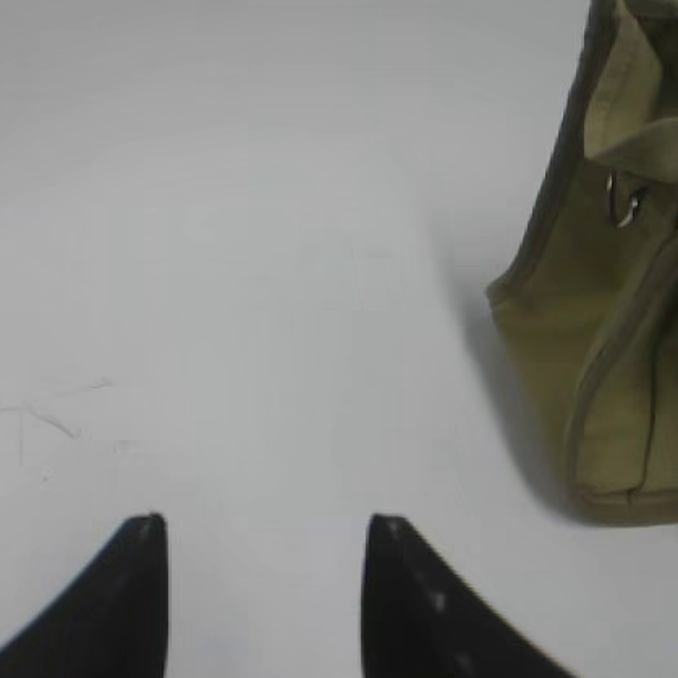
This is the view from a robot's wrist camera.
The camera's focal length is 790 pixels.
Question: teleop check: sideways distance from claw to the bag near [654, 308] (mm)? No need to be exact. Leave out the unit. Use signs: + is right.
Answer: 137

Question: tcp to the bag near [654, 308] along the approach axis, how far
Give it in mm. No need to be exact. Leave out the unit.
Answer: 168

